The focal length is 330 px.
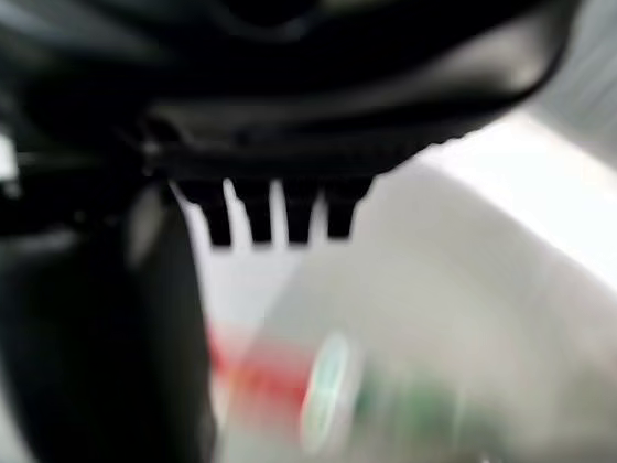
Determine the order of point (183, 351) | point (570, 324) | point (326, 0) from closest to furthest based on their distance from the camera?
point (326, 0), point (183, 351), point (570, 324)

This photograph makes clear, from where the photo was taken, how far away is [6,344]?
60 mm

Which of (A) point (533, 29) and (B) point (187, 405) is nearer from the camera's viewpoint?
(A) point (533, 29)

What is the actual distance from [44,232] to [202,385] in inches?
2.28

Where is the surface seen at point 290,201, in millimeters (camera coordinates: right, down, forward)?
(-7, -12, 126)

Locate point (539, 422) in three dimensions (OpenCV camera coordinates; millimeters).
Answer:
(145, 120, 209)

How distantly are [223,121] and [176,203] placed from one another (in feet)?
0.086

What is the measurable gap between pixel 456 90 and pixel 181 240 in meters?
0.067

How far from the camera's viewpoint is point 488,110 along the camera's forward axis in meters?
0.067

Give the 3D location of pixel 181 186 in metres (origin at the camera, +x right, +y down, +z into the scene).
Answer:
(-0.032, -0.011, 0.081)

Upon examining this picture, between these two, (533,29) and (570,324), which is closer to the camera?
(533,29)

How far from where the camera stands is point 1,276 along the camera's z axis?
0.055 meters

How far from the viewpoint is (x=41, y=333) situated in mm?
60

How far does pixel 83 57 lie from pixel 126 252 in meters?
0.034

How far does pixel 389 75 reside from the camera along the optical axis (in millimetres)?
55

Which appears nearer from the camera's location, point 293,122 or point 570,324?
point 293,122

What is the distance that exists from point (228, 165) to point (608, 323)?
26.0cm

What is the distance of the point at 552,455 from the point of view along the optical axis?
0.198m

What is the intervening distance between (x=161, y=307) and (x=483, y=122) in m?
0.081

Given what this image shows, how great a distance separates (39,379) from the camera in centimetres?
6.3

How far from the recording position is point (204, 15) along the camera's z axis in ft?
0.159

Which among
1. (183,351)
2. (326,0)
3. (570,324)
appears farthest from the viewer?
(570,324)

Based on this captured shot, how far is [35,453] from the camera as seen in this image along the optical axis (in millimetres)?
71
